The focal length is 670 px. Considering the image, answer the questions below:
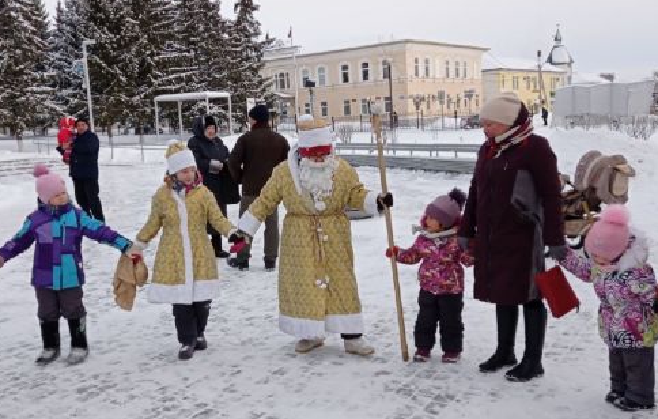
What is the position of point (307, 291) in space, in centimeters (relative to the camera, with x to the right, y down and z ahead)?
(-16, 62, 507)

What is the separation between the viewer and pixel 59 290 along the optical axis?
5061 mm

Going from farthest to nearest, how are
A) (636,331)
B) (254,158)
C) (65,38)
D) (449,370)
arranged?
(65,38), (254,158), (449,370), (636,331)

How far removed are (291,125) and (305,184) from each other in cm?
4681

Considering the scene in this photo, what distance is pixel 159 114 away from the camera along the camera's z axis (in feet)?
147

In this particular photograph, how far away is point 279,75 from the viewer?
69.3m

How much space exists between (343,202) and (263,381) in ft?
4.71

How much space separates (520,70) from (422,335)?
76.0 meters

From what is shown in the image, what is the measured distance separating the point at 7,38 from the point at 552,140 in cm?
3307

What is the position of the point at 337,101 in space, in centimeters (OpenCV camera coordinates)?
(84, -1075, 6640)

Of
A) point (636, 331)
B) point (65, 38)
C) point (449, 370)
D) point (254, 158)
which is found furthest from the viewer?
point (65, 38)

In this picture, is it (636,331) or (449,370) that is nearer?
(636,331)

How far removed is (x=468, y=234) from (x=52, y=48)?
174 feet

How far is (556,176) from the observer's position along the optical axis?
431 cm

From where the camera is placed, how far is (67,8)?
53993 millimetres

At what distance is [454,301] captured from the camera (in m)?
4.91

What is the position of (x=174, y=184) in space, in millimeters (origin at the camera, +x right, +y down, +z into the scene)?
(-1238, -202, 5292)

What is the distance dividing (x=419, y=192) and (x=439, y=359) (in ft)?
33.8

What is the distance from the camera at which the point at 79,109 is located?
141ft

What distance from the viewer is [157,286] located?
5.20 meters

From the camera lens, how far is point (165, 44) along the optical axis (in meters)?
43.4

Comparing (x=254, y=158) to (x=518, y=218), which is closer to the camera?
(x=518, y=218)

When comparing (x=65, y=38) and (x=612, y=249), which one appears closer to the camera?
(x=612, y=249)
